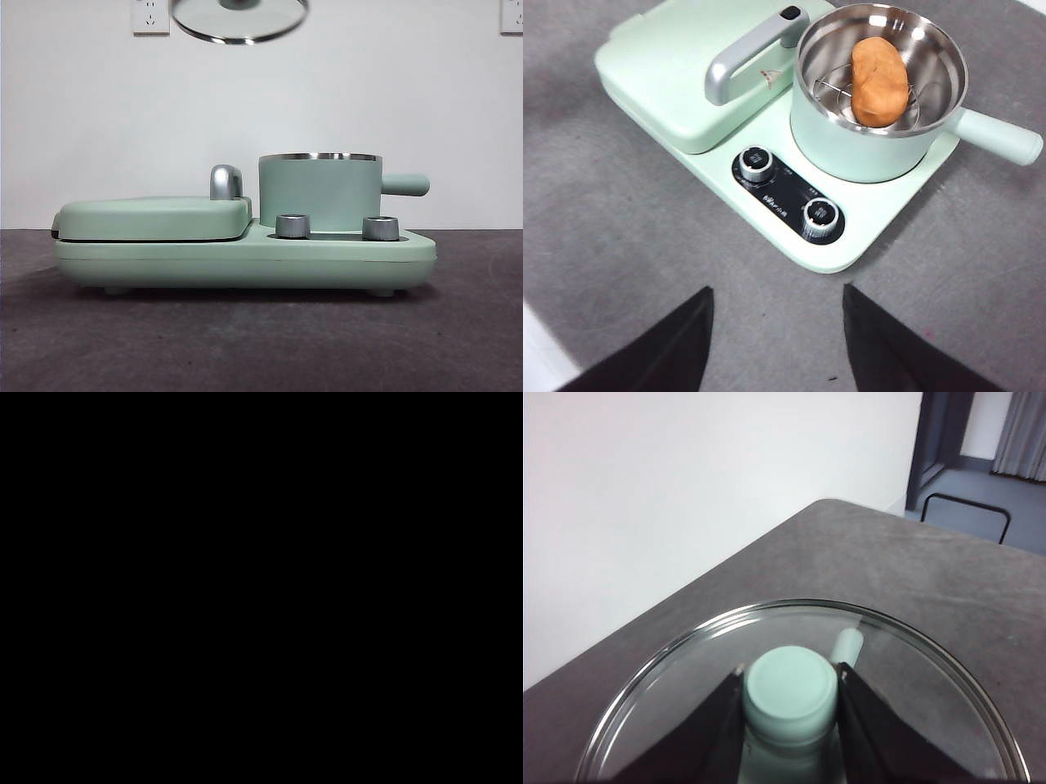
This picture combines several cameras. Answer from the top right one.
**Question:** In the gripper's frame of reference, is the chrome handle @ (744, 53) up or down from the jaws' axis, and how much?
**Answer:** up by 73 mm

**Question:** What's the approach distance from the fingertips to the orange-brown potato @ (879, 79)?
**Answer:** 258 mm

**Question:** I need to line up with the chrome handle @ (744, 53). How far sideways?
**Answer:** left by 31 mm

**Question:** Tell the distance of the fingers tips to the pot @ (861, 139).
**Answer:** 239 mm

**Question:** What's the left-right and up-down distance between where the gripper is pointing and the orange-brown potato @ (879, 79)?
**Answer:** right by 90 mm, then up by 51 mm

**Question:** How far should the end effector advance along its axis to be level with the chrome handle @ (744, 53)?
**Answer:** 295 mm

